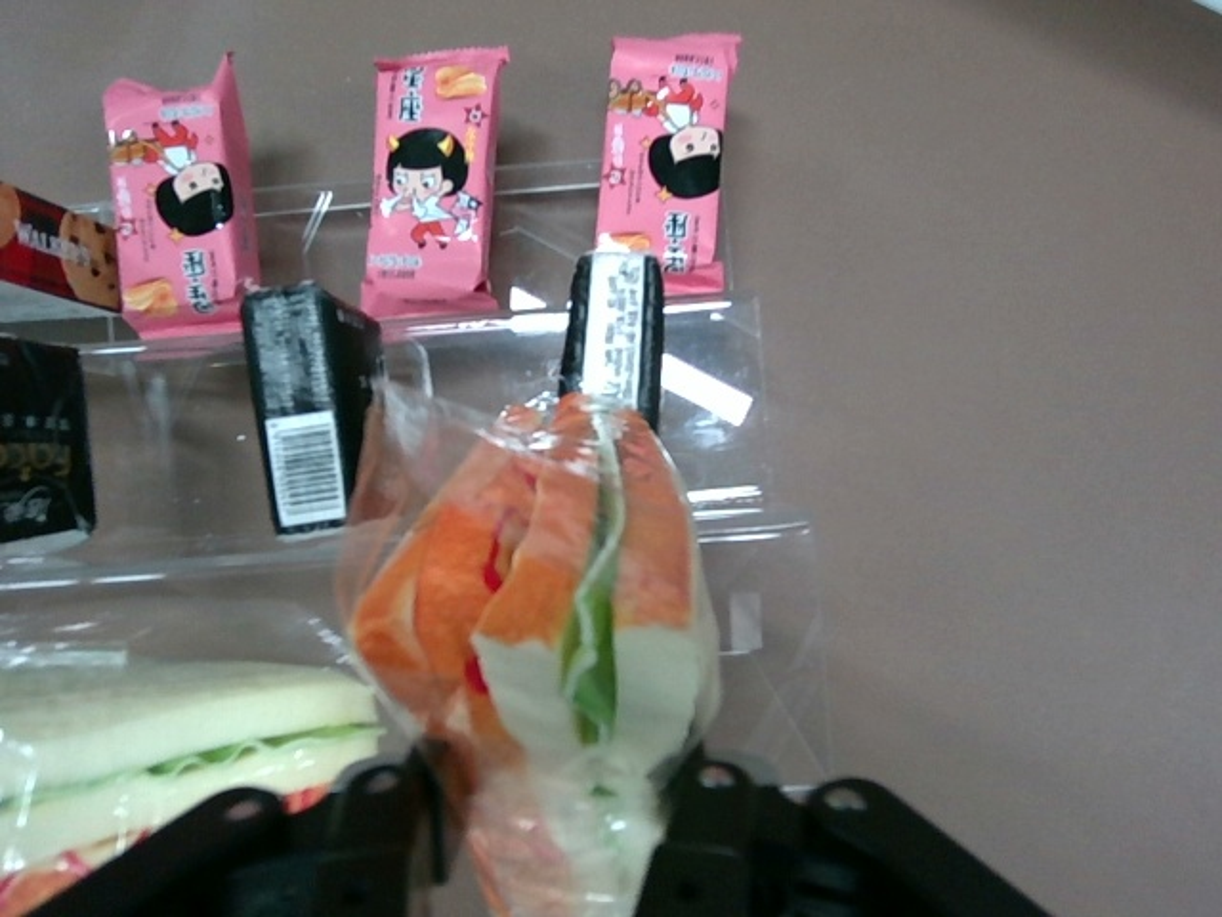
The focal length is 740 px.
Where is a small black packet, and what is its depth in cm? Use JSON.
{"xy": [312, 348], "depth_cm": 21.7}
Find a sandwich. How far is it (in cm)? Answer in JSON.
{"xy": [111, 749], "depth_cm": 15.8}
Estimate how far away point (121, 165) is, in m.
0.30
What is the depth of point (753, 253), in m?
0.36
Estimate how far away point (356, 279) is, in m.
0.36
